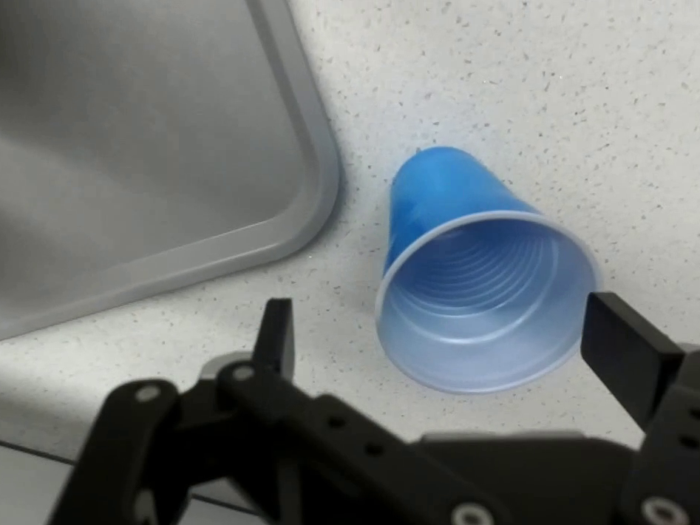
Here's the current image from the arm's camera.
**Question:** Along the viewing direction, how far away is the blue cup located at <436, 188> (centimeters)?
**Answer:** Depth: 23.4 centimeters.

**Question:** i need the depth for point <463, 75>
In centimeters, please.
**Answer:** Roughly 28.7 centimeters.

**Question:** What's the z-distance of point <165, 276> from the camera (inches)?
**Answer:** It's roughly 12.9 inches from the lens.

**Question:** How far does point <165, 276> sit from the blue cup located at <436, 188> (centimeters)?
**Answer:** The distance is about 18.2 centimeters.

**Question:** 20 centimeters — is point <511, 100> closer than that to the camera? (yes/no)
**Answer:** no

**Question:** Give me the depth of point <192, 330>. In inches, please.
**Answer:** The camera is 14.5 inches from point <192, 330>.

